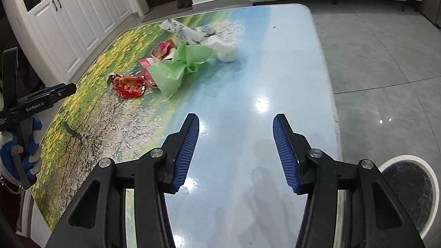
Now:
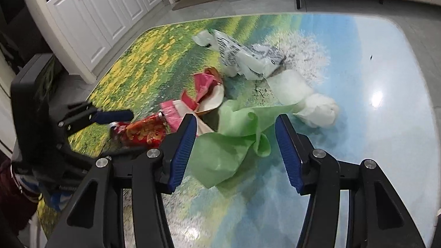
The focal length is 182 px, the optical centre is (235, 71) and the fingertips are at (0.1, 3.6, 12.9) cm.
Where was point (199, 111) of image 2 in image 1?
[161, 61]
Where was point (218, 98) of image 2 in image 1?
[172, 54]
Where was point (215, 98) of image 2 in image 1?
[170, 55]
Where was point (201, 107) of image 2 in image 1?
[162, 59]
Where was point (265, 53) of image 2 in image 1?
[200, 28]
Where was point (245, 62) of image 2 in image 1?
[188, 33]
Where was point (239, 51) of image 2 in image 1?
[184, 27]
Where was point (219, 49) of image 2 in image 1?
[174, 29]
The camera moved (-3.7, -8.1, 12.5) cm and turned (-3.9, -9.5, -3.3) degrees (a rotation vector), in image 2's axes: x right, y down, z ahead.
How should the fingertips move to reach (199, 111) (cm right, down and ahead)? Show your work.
Same point in image 1: (161, 61)
Lens distortion: small
Without the rotation = (161, 61) rotated by (3.9, 9.5, 3.3) degrees = (195, 46)
Shift in y = 46 − 111 = -65 px
Pixels from centre = 46 − 71 = -25 px
Depth = (focal length × move down − pixels from centre × move ahead) ÷ shift = (182 × (-8.1) − (-25) × 12.5) ÷ (-65) = (-1474.2 − (-312.5)) ÷ (-65) = -1161.7 ÷ (-65) = 17.9 cm
Right of the camera ≈ -3.7 cm
Down from the camera ≈ 4.0 cm
Offset = (right, down, depth) − fingertips = (-3.7, 4.0, 17.9) − (0.1, 3.6, 12.9) = (-3.8, 0.4, 5.0) cm
Between the fingers? no
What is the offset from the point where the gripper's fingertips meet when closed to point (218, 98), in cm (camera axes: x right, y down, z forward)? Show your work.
Same point in image 1: (172, 54)
Lens distortion: small
Without the rotation = (172, 54) rotated by (3.9, 9.5, 3.3) degrees = (205, 40)
Shift in y = 40 − 98 = -58 px
Pixels from centre = 40 − 71 = -31 px
Depth = (focal length × move down − pixels from centre × move ahead) ÷ shift = (182 × (-8.1) − (-31) × 12.5) ÷ (-58) = (-1474.2 − (-387.5)) ÷ (-58) = -1086.7 ÷ (-58) = 18.7 cm
Right of the camera = (x − centre x) × depth ÷ focal length = (218 − 235) × 18.7 ÷ 182 = -1.7 cm
Down from the camera = (y − centre y) × depth ÷ focal length = (98 − 71) × 18.7 ÷ 182 = 2.8 cm
Offset = (right, down, depth) − fingertips = (-1.7, 2.8, 18.7) − (0.1, 3.6, 12.9) = (-1.8, -0.8, 5.8) cm
Between the fingers? no
